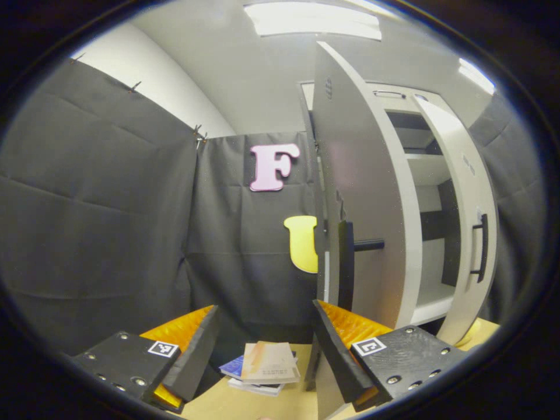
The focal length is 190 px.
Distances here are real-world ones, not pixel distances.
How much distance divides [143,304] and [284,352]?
2.025ft

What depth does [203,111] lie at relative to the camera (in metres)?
1.823

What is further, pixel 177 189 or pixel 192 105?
pixel 192 105

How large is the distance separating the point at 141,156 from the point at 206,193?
42.2 cm

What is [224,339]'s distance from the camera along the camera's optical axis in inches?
28.91

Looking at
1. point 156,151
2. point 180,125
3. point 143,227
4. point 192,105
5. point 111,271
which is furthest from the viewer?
point 192,105

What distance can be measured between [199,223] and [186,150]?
0.525 metres

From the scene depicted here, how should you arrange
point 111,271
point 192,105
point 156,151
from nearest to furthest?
point 111,271
point 156,151
point 192,105

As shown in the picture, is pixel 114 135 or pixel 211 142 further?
pixel 211 142

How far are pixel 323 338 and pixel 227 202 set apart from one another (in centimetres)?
89.4

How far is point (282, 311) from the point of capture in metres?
0.764

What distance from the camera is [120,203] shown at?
0.540 meters

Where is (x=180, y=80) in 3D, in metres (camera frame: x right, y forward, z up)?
(-1.020, 1.333, 1.634)

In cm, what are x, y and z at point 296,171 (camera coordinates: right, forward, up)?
(8.9, 98.3, 23.7)

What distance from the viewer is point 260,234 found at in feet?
2.827

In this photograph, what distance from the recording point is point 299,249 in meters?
0.798

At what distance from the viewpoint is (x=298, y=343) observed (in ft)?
2.439

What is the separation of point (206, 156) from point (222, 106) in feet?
5.802

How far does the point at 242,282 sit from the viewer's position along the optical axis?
798 mm

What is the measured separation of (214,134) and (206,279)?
1.992 metres

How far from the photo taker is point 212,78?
1.621m

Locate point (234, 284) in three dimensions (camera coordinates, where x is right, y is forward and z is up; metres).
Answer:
(-0.206, 0.794, -0.402)
